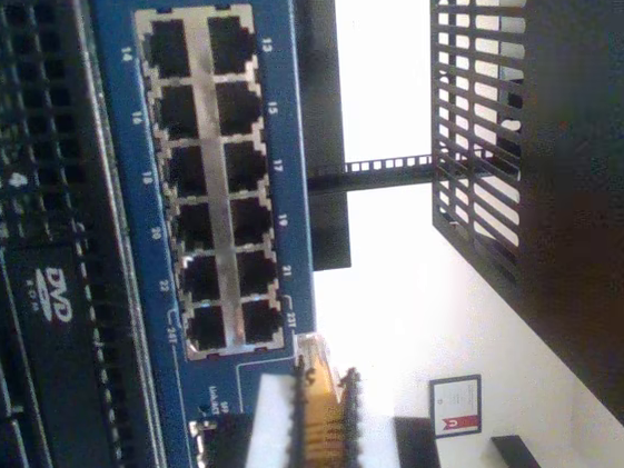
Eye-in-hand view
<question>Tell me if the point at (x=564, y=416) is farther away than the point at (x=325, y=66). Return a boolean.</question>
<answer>true</answer>
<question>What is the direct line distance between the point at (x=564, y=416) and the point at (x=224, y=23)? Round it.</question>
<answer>They're about 5.2 m apart.</answer>
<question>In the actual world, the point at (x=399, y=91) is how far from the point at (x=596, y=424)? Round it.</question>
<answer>About 3.1 m.</answer>
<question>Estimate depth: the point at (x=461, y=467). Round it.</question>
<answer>About 4.8 m.</answer>
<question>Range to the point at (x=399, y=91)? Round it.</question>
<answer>Close to 2.4 m.</answer>
